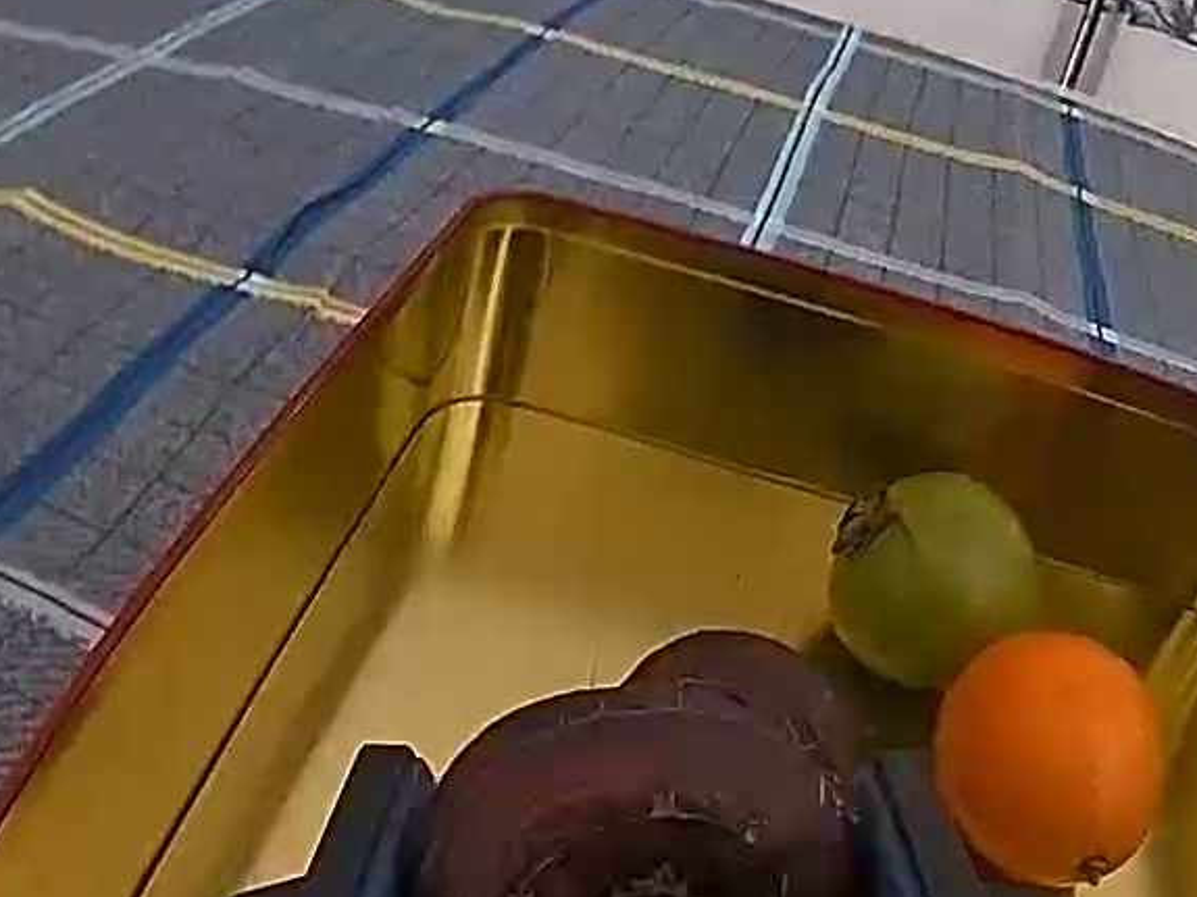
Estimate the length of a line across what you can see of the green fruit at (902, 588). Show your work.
Physical size ≈ 3.6 cm
Opposite edges: (836, 631), (1017, 516)
Size in the image = √((1017 - 836)² + (631 - 516)²) = 214 px
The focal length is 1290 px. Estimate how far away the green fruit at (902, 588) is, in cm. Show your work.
Distance = focal length × physical size / size in the image = 1290 × 3.6 / 214 = 21.7 cm
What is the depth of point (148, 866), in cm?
15.4
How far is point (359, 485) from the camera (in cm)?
20.3
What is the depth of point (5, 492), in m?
0.208
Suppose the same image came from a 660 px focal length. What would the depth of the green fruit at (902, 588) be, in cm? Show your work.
Distance = focal length × physical size / size in the image = 660 × 3.6 / 214 = 11.1 cm
